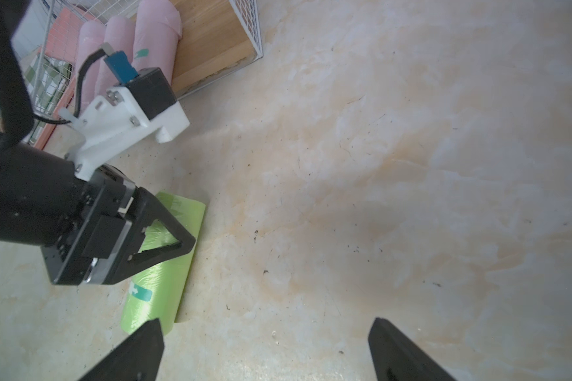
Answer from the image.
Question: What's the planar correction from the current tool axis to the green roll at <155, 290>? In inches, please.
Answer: The gripper should go 4.0 in to the left and 2.6 in down.

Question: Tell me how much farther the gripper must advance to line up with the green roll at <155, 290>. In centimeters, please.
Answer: 7.8 cm along the approach axis.

